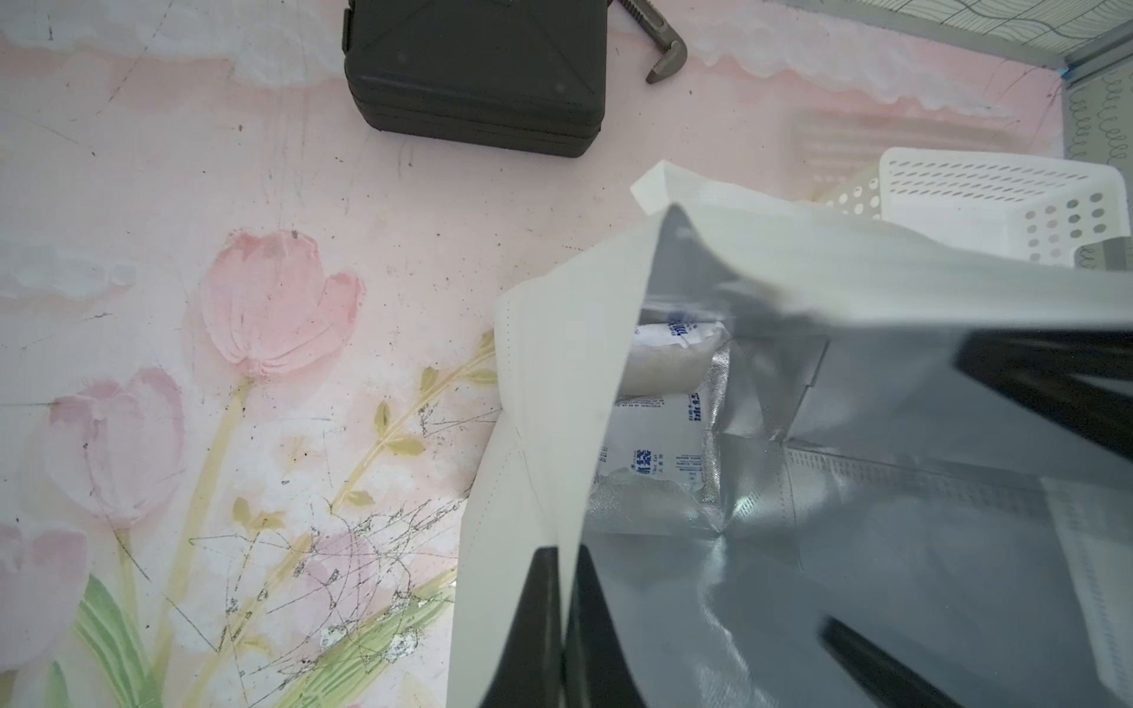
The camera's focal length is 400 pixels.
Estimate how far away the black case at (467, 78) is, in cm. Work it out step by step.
Physical span ≈ 18.2 cm
Edges: (347, 78), (604, 78)
Span in the image = 604 - 347 = 257 px
Distance from the camera = focal length * physical span / span in the image = 400 * 18.2 / 257 = 28.3 cm
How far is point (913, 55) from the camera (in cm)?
45.1
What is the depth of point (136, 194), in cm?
29.1
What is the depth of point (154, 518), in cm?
28.3
